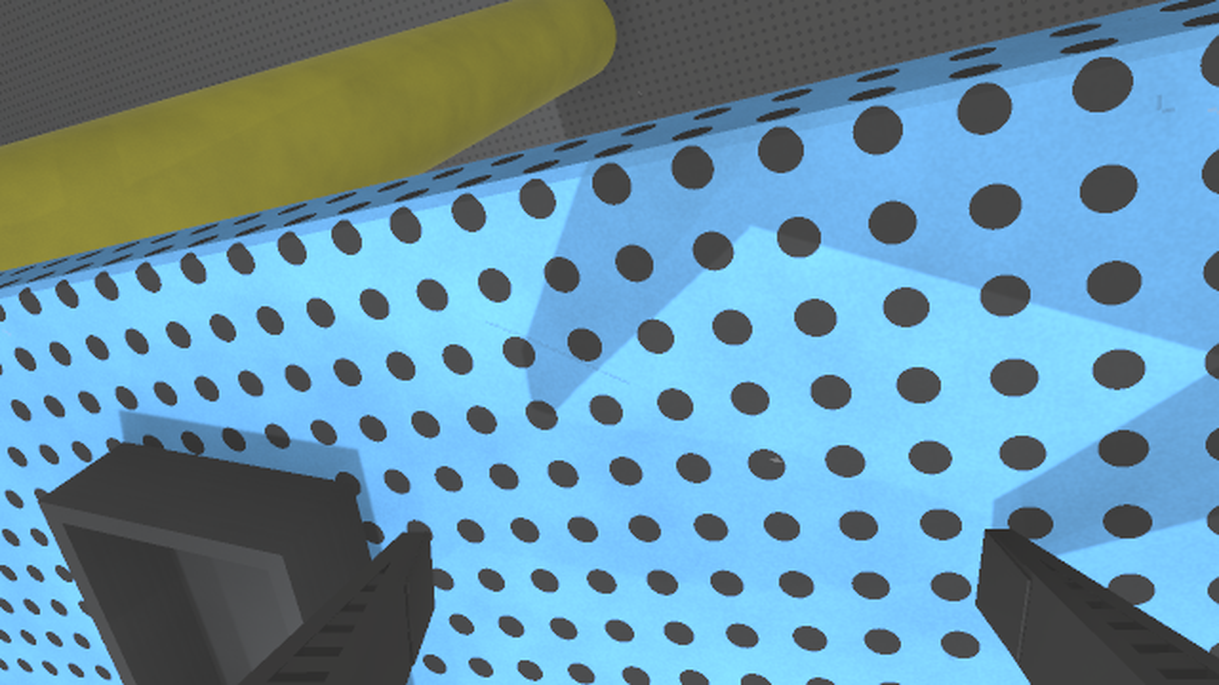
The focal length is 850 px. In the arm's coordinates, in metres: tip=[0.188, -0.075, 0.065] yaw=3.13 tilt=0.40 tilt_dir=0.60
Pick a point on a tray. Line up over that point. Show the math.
Tray: pixel (195, 596)
Going straight down, the gripper lands at: (732, 490)
Gap right in the picture ≈ -0.150 m
Gap up in the picture ≈ -0.075 m
Picture right, in the arm's axes = (cos(yaw), sin(yaw)) = (cos(3.13), sin(3.13)) = (-1.000, 0.012)
Picture up, in the arm's axes = (-sin(yaw), cos(yaw)) = (-0.012, -1.000)
Move = gap right * picture right + gap up * picture up = -0.150 * (-1.000, 0.012) + (-0.075) * (-0.012, -1.000) = (0.151, 0.073) m
New position = tip + move = (0.188, -0.075) + (0.151, 0.073) = (0.339, -0.002) m
Length of the move = sqrt(0.151^2 + 0.073^2) = 0.168 m
Lined up before moving (within 0.02 m)? 0.168 >= 0.02, so no
